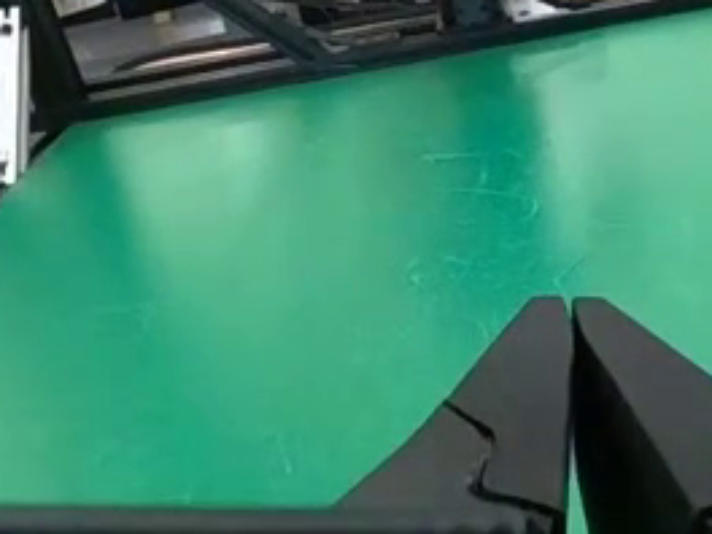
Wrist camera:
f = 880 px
[request] Quick one: depth of the surface at [505, 254]? Roughly is fine.
[reply] Close to 45cm.
[request] Which has the larger distance to the camera, the surface at [87, 57] or the surface at [52, 39]?
[reply] I think the surface at [87, 57].
[request] Which of the surface at [454, 246] and the surface at [155, 451] is at the greater distance from the camera?
[reply] It's the surface at [454, 246].
[request] Would you say the surface at [295, 370] sits under 20cm away from the camera? (yes/no)
[reply] no
[request] Between the surface at [295, 370] and the surface at [87, 57], how far is it? Roughly is fine.
[reply] 64cm
[request] What's the camera depth reading for the surface at [319, 303]? Roughly is fine.
[reply] That's 45cm.
